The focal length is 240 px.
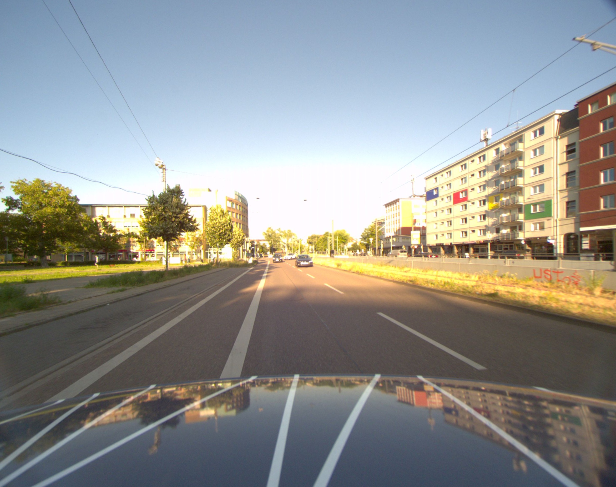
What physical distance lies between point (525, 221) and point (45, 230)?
76575 mm

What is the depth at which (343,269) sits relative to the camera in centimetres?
1943

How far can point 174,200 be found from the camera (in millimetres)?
15240

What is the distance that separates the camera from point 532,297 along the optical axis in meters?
7.58

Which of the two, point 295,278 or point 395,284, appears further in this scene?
point 295,278

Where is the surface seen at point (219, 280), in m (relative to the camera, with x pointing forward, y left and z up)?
(15.48, 5.95, -2.50)

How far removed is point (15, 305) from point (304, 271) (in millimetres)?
17173

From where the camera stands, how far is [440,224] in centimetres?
5958

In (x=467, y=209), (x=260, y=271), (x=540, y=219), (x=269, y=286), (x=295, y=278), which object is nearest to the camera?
(x=269, y=286)

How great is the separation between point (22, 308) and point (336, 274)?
14.8 m

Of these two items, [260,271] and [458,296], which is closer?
[458,296]

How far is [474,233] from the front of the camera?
1949 inches

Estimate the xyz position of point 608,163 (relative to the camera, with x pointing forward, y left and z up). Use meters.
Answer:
(30.57, -35.20, 9.30)

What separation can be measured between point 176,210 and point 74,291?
290 inches

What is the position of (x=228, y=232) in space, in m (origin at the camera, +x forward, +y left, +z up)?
(29.51, 10.02, 1.32)

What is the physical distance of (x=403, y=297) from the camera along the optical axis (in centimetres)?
821

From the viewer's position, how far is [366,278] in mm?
14031

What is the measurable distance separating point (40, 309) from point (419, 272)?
17875 millimetres

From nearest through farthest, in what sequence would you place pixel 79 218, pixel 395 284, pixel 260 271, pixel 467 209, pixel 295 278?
pixel 395 284 → pixel 295 278 → pixel 260 271 → pixel 79 218 → pixel 467 209

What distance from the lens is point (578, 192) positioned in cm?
3352

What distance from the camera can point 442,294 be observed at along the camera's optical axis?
26.6ft

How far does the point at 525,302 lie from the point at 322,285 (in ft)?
24.2

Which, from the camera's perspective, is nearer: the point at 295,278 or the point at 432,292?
the point at 432,292
